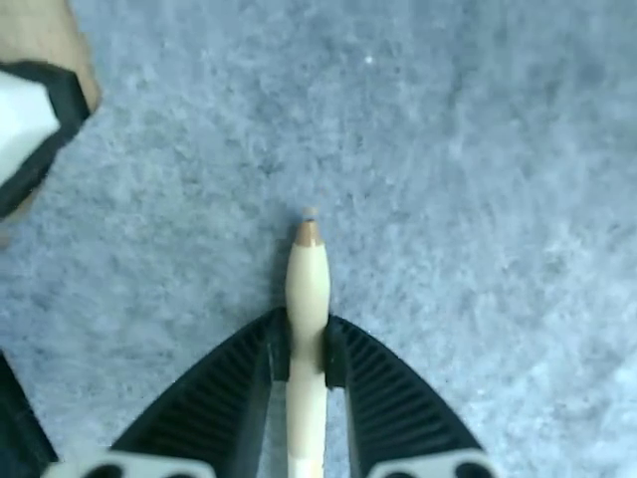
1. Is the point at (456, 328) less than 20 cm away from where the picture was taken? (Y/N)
Y
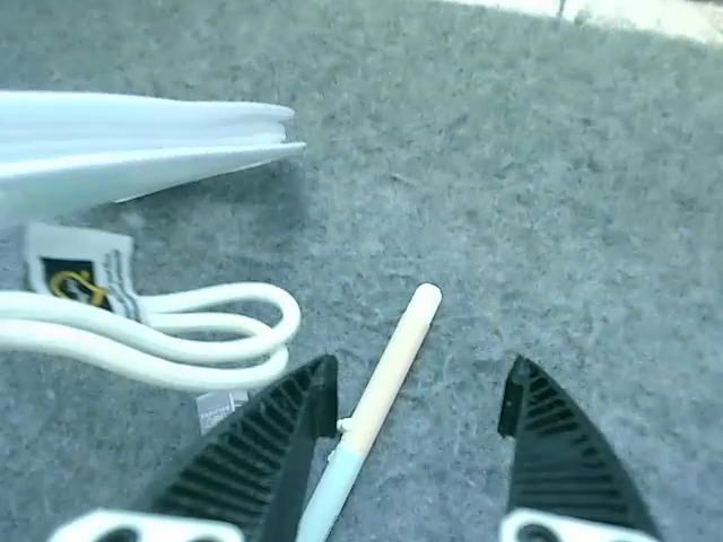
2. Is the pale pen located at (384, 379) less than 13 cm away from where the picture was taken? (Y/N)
N
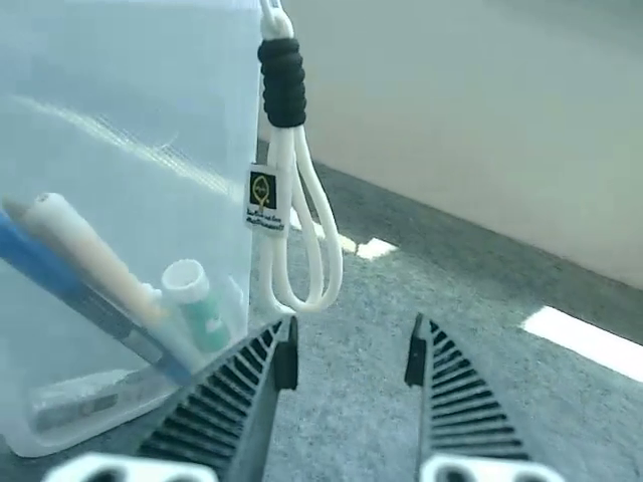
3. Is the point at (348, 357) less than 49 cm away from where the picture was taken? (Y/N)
Y
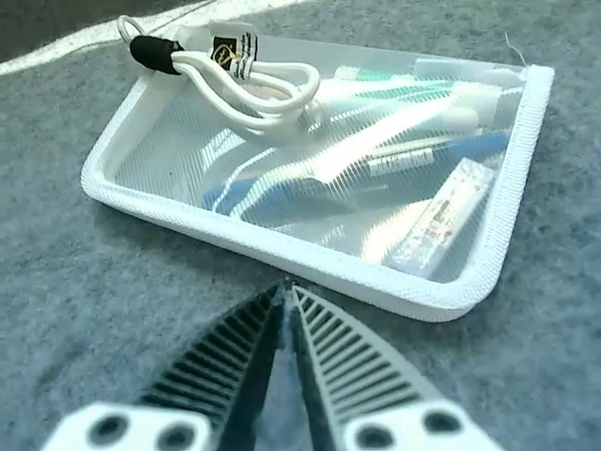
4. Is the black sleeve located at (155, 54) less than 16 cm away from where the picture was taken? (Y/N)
N
